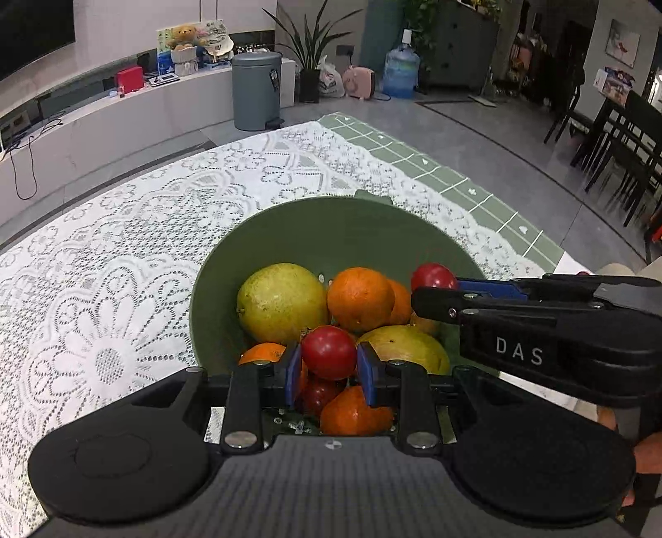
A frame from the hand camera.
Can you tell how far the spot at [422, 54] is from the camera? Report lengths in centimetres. It's roughly 200.9 centimetres from the lens.
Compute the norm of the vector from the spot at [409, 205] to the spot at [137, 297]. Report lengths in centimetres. About 34.1 centimetres apart.
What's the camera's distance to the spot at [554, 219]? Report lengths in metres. Close to 1.261 metres.
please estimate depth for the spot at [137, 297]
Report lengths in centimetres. It's 26.0 centimetres away.
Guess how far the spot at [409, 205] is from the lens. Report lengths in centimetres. Around 39.1 centimetres.
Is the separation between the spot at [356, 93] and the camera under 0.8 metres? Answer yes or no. No
